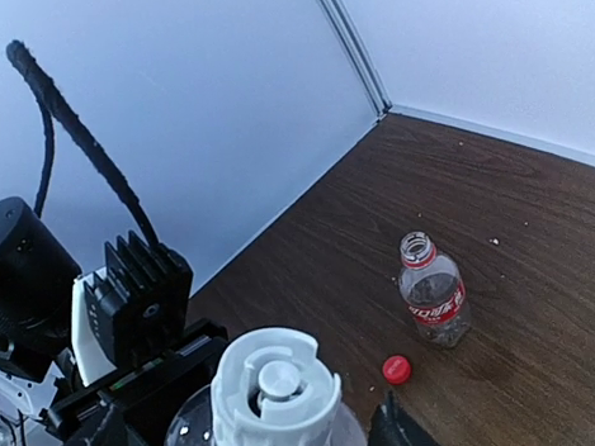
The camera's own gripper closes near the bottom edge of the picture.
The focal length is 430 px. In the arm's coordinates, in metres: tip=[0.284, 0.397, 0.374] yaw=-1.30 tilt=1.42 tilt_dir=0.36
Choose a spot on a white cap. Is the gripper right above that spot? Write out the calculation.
White cap: at (274, 401)
Where the gripper would land: (247, 430)
Error right in the image ≈ 0.009 m
Error up in the image ≈ 0.005 m
Image right, in the arm's axes = (cos(yaw), sin(yaw)) = (cos(-1.30), sin(-1.30)) = (0.267, -0.964)
Image up, in the arm's axes = (-sin(yaw), cos(yaw)) = (0.964, 0.267)
Move = error right × image right + error up × image up = 0.009 × (0.267, -0.964) + 0.005 × (0.964, 0.267) = (0.007, -0.007) m
New position = tip + move = (0.284, 0.397) + (0.007, -0.007) = (0.291, 0.390) m
Distance to move = √(0.007² + (-0.007)²) = 0.010 m
Lined up (within 0.02 m)? 0.010 < 0.02, so yes
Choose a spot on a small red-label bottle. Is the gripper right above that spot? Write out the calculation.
Small red-label bottle: at (434, 295)
Where the gripper would land: (247, 430)
Error right in the image ≈ 0.055 m
Error up in the image ≈ 0.207 m
Image right, in the arm's axes = (cos(yaw), sin(yaw)) = (cos(-1.30), sin(-1.30)) = (0.267, -0.964)
Image up, in the arm's axes = (-sin(yaw), cos(yaw)) = (0.964, 0.267)
Move = error right × image right + error up × image up = 0.055 × (0.267, -0.964) + 0.207 × (0.964, 0.267) = (0.214, 0.002) m
New position = tip + move = (0.284, 0.397) + (0.214, 0.002) = (0.498, 0.399) m
Distance to move = √(0.214² + 0.002²) = 0.214 m
Lined up (within 0.02 m)? 0.214 ≥ 0.02, so no
